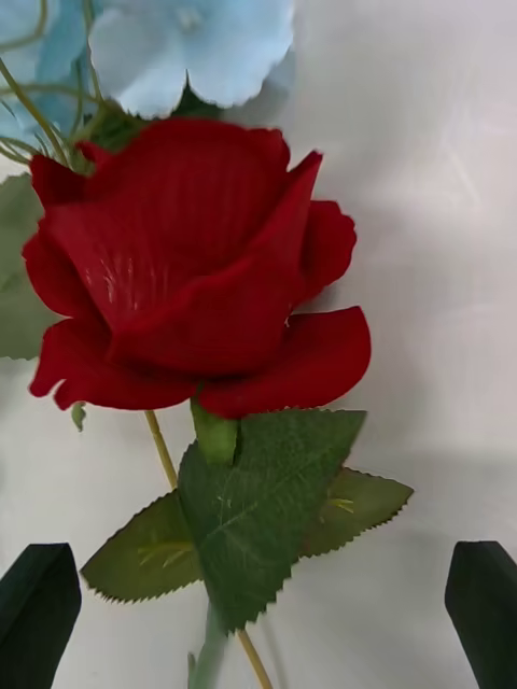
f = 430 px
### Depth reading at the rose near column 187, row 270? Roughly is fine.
4 inches.

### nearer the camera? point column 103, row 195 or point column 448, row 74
Point column 103, row 195.

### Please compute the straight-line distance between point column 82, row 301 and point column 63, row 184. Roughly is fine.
1 inch.

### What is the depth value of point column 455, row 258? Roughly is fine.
5 inches.

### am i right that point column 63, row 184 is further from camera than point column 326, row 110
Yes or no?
No.

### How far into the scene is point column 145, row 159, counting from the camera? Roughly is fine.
4 inches.

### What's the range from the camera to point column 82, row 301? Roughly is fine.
4 inches.

